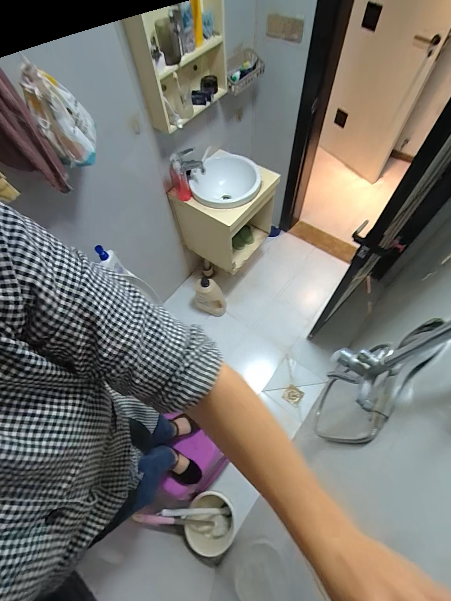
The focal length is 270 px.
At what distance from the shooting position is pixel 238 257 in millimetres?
1765

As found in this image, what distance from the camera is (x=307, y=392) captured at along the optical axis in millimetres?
1641

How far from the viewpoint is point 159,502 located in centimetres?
109.7

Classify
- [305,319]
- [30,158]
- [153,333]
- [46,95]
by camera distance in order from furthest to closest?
[305,319], [30,158], [46,95], [153,333]

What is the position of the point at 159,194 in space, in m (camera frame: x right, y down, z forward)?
(-0.332, -0.536, 1.354)

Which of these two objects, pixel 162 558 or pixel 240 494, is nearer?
pixel 162 558

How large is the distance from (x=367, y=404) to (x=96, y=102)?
1.35 metres

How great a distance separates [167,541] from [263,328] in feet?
4.08

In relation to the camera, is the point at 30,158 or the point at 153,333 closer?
the point at 153,333

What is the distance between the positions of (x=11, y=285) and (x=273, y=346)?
176.5cm

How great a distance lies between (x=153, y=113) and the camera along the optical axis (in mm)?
994

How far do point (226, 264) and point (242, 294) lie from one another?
49.9 cm

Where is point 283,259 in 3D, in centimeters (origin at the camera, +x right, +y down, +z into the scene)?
(45.8, -32.3, 211.0)

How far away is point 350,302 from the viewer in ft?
7.03

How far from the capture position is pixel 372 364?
628 millimetres

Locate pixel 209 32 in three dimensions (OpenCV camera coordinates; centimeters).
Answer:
(-4.7, -80.2, 80.1)

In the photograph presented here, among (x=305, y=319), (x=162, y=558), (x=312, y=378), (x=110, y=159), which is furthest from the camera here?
(x=305, y=319)

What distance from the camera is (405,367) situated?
0.60 meters

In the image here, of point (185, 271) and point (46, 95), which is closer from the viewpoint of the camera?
point (46, 95)

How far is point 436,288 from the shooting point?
1536 millimetres

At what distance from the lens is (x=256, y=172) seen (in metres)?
1.31

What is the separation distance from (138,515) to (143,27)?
1602 mm

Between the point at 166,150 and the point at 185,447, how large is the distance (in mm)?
1210
